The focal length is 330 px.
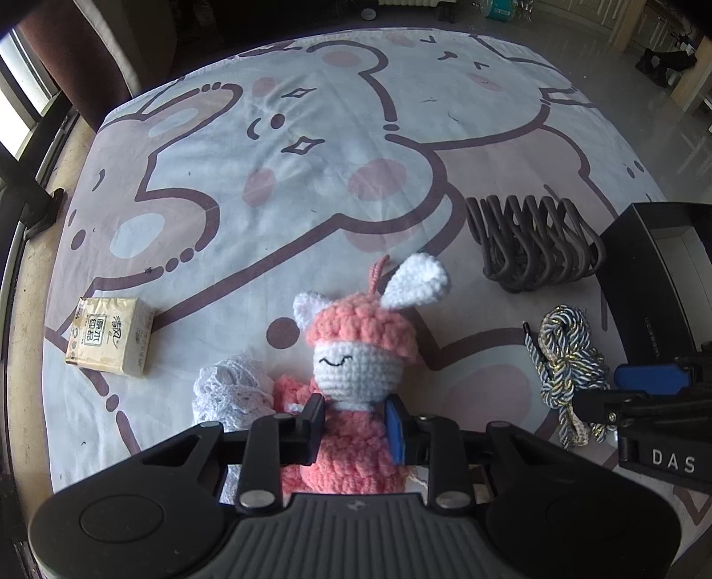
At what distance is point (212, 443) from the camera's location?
0.081 metres

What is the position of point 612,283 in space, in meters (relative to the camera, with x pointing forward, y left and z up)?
(0.199, -0.199, 0.032)

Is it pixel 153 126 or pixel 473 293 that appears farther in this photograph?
pixel 153 126

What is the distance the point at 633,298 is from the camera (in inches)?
7.05

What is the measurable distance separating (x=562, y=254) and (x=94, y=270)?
0.376m

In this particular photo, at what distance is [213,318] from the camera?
0.694ft

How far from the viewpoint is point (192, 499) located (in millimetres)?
56

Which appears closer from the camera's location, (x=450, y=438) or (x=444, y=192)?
(x=450, y=438)

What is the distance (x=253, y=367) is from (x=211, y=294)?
0.077 meters

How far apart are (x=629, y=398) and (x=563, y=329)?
0.249 feet

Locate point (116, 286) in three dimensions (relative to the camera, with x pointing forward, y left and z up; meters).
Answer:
(0.226, 0.201, 0.033)

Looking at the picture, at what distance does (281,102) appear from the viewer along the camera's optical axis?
0.940ft

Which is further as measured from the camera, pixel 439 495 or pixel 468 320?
pixel 468 320

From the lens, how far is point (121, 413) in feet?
0.635

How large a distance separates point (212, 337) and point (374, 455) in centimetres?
13.5

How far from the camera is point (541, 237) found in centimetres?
18.1

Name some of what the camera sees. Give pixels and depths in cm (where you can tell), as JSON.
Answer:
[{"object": "tissue pack", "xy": [109, 336], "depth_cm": 18.4}, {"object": "cartoon-print sheet", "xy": [312, 187], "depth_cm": 24.2}, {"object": "cord", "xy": [565, 361]}]

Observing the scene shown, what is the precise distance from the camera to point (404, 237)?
0.225 metres
